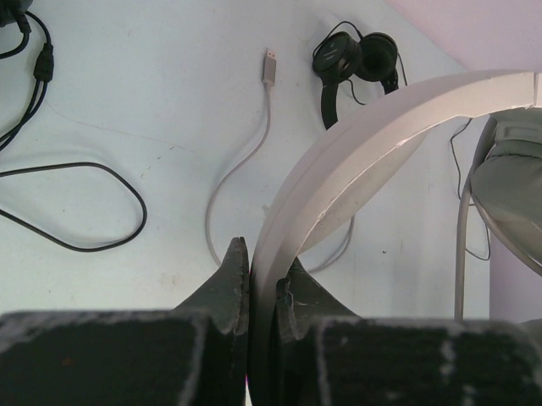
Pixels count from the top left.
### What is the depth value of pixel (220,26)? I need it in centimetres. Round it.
45 centimetres.

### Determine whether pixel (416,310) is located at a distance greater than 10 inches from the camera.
Yes.

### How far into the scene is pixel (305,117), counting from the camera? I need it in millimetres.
516 millimetres.

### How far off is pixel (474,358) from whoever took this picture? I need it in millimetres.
32 millimetres.

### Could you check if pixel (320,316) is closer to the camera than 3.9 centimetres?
No.

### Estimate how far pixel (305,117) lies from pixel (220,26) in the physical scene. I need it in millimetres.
163 millimetres.

